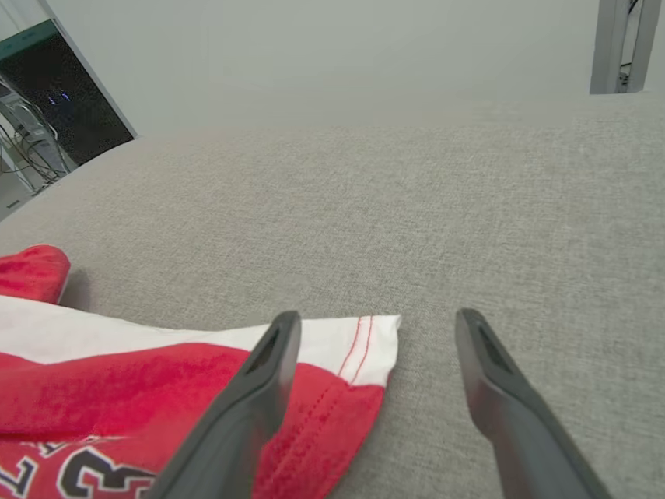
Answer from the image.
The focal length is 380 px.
Q: Find the depth of pixel (587, 124). I need it in cm.
A: 22.3
Q: Quick one: pixel (462, 172) or pixel (593, 202), which is farther out from the camera?
A: pixel (462, 172)
Q: Out of pixel (95, 437) and pixel (90, 234), which one is the farther away?
A: pixel (90, 234)
Q: How far into the scene is pixel (568, 182), counting from the camera, in cm?
A: 18.5
Q: Report the point-to-point distance between pixel (18, 41) and pixel (587, 124). I need it in cm.
A: 157.9
Q: What's the camera's distance to pixel (18, 41), in cm?
A: 121.4
